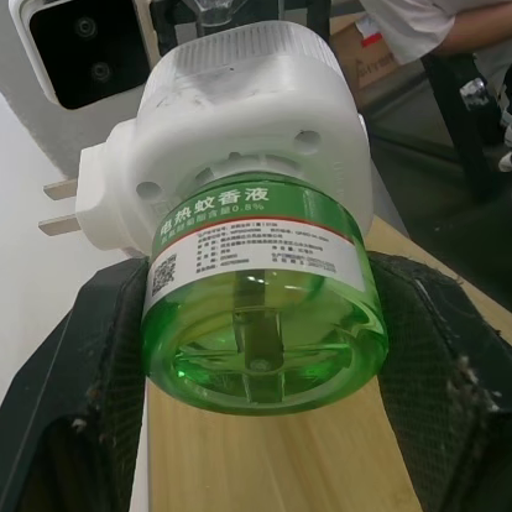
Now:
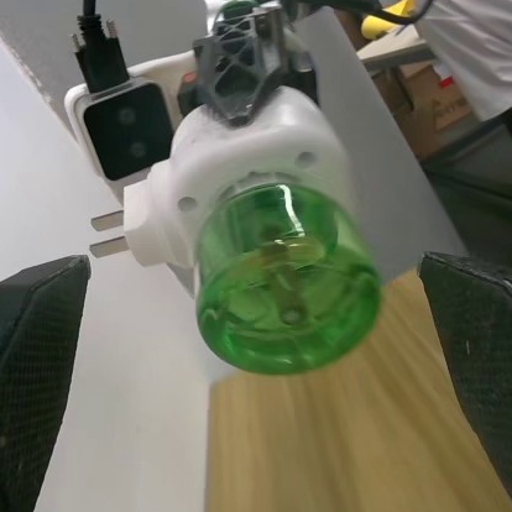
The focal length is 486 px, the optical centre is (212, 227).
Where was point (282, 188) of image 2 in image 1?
moved
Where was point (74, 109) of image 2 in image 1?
moved
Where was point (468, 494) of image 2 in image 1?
hidden
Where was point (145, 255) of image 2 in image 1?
moved
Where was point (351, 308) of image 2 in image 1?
moved
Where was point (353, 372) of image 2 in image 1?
hidden
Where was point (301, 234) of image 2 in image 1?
moved
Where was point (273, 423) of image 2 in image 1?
hidden
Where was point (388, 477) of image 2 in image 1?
[337, 417]
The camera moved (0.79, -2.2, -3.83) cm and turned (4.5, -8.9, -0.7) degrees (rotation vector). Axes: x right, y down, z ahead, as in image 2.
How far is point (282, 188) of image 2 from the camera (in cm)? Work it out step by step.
Match in image 1: it moved, so can't triangulate
Depth ≈ 12.1 cm
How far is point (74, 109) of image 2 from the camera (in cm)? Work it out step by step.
Match in image 1: it moved, so can't triangulate
Depth ≈ 21.5 cm
